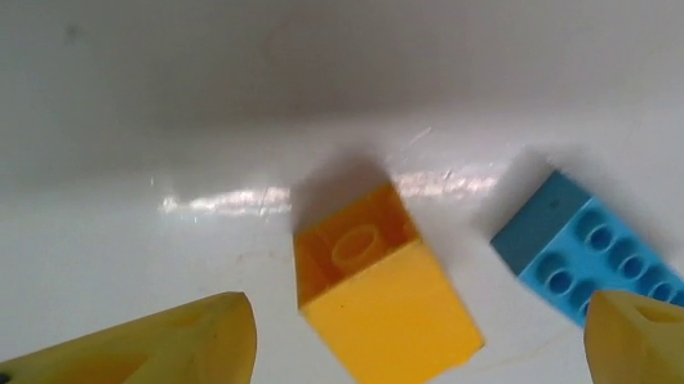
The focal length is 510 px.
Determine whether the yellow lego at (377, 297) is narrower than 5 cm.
yes
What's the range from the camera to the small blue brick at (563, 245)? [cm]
13.9 cm
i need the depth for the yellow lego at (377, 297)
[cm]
11.3 cm
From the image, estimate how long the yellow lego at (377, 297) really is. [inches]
1.9 in
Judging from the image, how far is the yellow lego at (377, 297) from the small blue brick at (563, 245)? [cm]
5.6 cm
